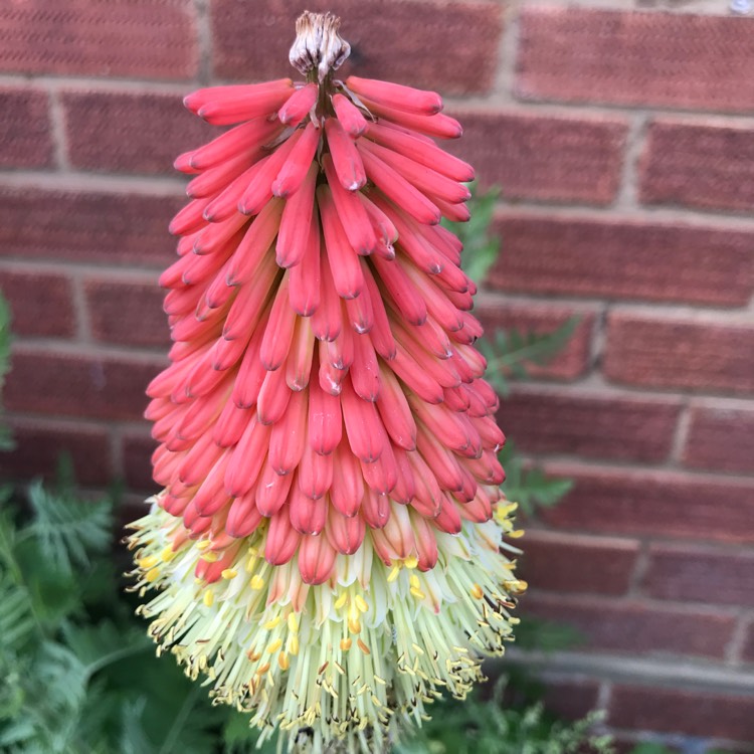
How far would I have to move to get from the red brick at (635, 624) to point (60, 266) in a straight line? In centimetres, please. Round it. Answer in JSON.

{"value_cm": 61}

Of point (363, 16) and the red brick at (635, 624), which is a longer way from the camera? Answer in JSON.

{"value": "red brick at (635, 624)"}

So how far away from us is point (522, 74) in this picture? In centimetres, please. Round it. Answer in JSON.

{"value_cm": 76}

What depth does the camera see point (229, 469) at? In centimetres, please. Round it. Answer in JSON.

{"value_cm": 54}

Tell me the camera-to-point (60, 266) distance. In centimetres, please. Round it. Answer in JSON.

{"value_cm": 86}

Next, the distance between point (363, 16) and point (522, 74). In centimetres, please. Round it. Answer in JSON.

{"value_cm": 12}

